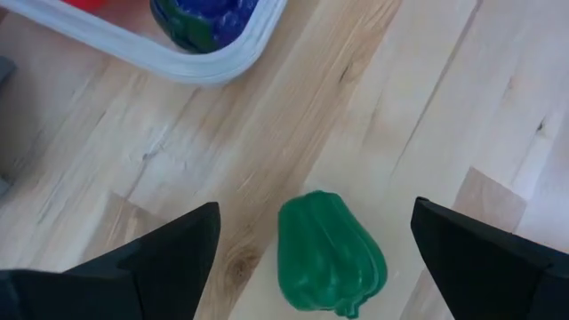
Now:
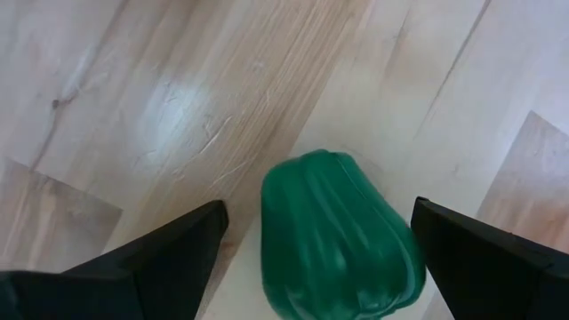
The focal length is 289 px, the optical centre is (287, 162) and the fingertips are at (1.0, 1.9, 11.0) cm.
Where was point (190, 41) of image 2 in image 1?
[232, 120]
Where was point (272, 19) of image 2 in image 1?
[287, 105]
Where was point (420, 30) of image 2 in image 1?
[387, 112]
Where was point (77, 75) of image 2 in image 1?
[160, 138]
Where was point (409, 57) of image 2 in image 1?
[380, 130]
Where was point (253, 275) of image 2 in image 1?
[271, 276]
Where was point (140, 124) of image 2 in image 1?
[197, 171]
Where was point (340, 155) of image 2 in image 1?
[332, 194]
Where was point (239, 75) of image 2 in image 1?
[263, 141]
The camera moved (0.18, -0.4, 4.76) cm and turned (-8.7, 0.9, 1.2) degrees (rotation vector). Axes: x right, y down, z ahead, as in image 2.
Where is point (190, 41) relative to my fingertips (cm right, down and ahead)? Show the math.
Same point in image 1: (232, 120)
Lens distortion: small
Without the rotation = (232, 120) rotated by (8.7, -0.9, -1.2) degrees = (224, 75)
Parallax in x = 224 - 190 = 34 px
Pixels from centre = 224 - 287 = -63 px
Depth = (focal length * move right - pixels from centre * move ahead) / parallax = (289 * 0.18 - (-63) * 4.76) / 34 = (52.02 - (-299.88)) / 34 = 351.9 / 34 = 10.3 cm
Right of the camera = (x - centre x) * depth / focal length = (190 - 287) * 10.3 / 289 = -3.5 cm
Down from the camera = (y - centre y) * depth / focal length = (41 - 162) * 10.3 / 289 = -4.3 cm
From the fingertips = (right, down, depth) - fingertips = (-3.5, -4.3, 10.3) - (1.0, 1.9, 11.0) = (-4.5, -6.2, -0.7) cm
If I closed now, would that point be between the fingertips? no
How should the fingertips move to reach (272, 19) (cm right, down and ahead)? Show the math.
Same point in image 1: (287, 105)
Lens distortion: small
Without the rotation = (287, 105) rotated by (8.7, -0.9, -1.2) degrees = (281, 58)
Parallax in y = 58 - 19 = 39 px
Pixels from centre = 58 - 162 = -104 px
Depth = (focal length * move down - pixels from centre * move ahead) / parallax = (289 * (-0.4) - (-104) * 4.76) / 39 = (-115.6 - (-495.04)) / 39 = 379.44 / 39 = 9.7 cm
Right of the camera = (x - centre x) * depth / focal length = (272 - 287) * 9.7 / 289 = -0.5 cm
Down from the camera = (y - centre y) * depth / focal length = (19 - 162) * 9.7 / 289 = -4.8 cm
From the fingertips = (right, down, depth) - fingertips = (-0.5, -4.8, 9.7) - (1.0, 1.9, 11.0) = (-1.5, -6.7, -1.3) cm
If I closed now, would that point be between the fingertips? no
